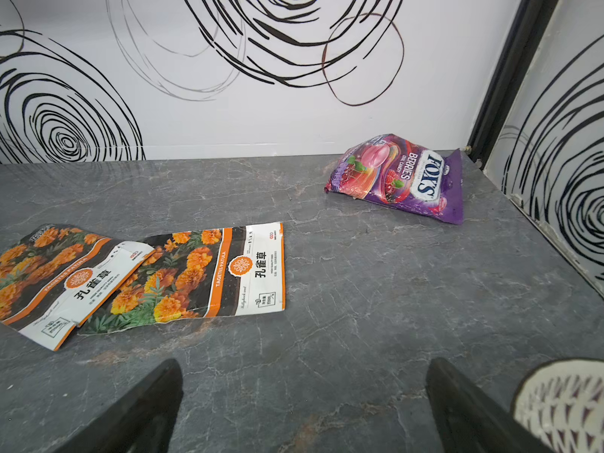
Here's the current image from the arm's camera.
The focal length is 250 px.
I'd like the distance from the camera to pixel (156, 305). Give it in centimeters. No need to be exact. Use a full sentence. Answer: The z-distance from the camera to pixel (156, 305) is 24 centimeters.
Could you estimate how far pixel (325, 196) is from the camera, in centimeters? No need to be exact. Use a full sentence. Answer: From the lens, pixel (325, 196) is about 35 centimeters away.
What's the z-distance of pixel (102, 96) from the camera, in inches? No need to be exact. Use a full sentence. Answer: Along the camera's viewing axis, pixel (102, 96) is 18 inches out.
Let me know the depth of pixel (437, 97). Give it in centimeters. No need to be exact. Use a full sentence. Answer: Seen from the camera, pixel (437, 97) lies at a depth of 41 centimeters.
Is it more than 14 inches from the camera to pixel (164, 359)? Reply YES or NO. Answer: NO
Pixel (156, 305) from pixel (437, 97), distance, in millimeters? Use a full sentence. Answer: The vector from pixel (156, 305) to pixel (437, 97) has a length of 479 millimeters.
